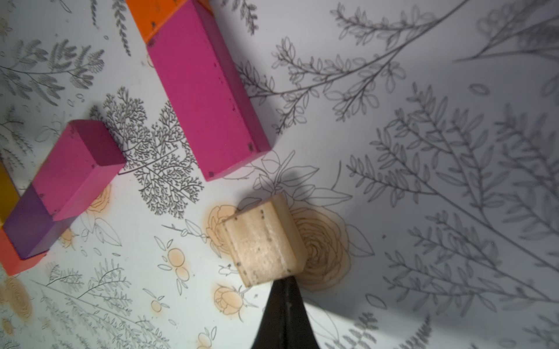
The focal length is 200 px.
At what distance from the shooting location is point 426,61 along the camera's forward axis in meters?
0.068

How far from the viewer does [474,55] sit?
0.064 meters

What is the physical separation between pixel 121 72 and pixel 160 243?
3.66 inches

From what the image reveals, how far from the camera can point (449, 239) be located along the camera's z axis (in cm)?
7.4

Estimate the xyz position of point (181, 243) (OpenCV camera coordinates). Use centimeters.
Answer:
(-5.8, 3.7, 11.4)

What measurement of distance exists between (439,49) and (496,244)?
6.7 centimetres

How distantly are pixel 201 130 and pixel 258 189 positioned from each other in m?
0.035

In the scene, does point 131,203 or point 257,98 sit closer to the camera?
point 257,98

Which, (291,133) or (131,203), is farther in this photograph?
(131,203)

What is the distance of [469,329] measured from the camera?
0.252 feet

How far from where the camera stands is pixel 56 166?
112mm

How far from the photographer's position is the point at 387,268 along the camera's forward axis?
0.270 ft

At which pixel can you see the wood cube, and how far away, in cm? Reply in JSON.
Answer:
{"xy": [263, 241], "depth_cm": 8.1}

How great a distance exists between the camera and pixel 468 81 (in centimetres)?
6.5

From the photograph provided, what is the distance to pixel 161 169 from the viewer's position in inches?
4.31

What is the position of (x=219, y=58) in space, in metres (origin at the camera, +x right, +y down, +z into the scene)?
(-0.024, -0.042, 0.075)

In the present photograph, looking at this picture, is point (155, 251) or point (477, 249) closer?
point (477, 249)

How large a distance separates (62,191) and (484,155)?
0.204 metres
